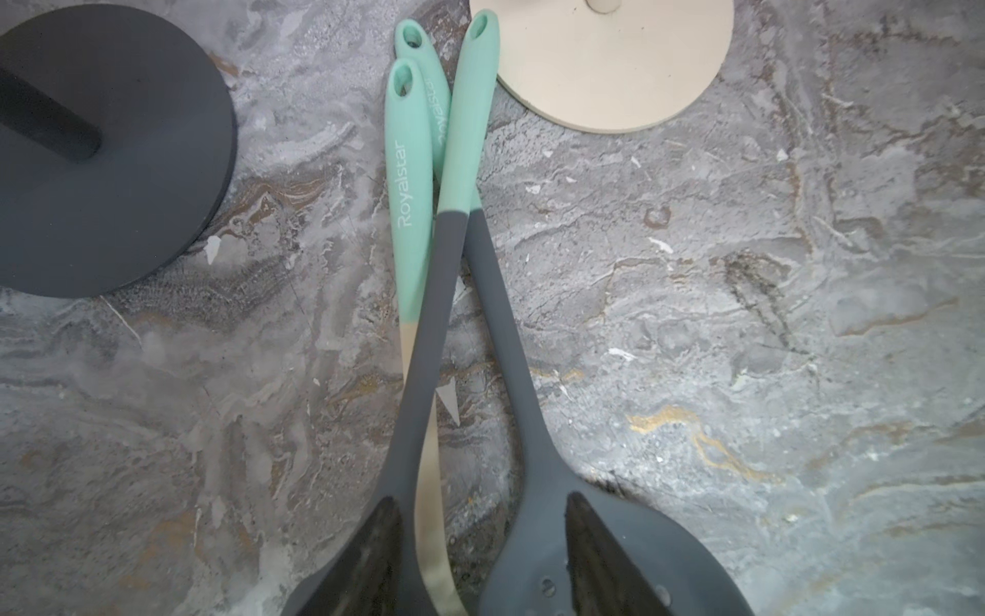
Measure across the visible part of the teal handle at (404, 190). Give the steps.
Physical size ≈ 1.9 cm
Opposite edges: (388, 191), (432, 189)
Size in pixels = sqrt((432 - 388)^2 + (191 - 189)^2) = 44 px
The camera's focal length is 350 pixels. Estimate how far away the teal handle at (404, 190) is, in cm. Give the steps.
Depth = focal length * physical size / size in pixels = 350 * 1.9 / 44 = 15.1 cm
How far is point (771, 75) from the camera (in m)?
0.183
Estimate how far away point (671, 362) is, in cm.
16.3
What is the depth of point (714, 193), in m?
0.174
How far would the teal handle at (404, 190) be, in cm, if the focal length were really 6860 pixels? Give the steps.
Depth = focal length * physical size / size in pixels = 6860 * 1.9 / 44 = 296.2 cm
